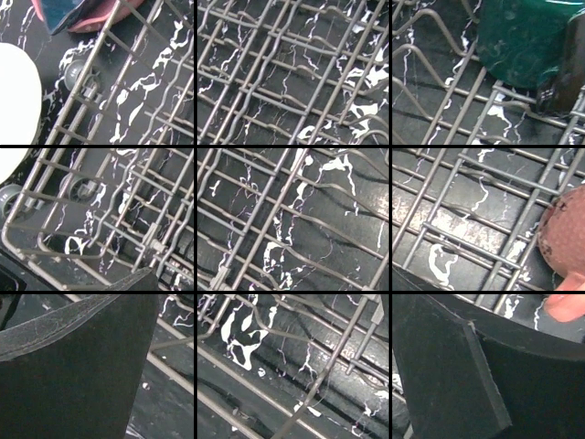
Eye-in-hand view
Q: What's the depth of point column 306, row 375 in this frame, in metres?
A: Roughly 0.319 m from the viewpoint.
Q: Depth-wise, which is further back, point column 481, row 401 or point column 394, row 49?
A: Point column 394, row 49 sits farther back.
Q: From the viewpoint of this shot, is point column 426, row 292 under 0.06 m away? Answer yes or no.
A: no
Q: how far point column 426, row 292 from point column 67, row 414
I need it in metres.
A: Estimated: 0.093 m.
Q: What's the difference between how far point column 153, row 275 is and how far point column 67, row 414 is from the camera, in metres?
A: By about 0.062 m.
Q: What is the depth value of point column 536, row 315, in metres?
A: That's 0.280 m.
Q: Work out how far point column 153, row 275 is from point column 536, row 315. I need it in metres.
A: It comes to 0.264 m.
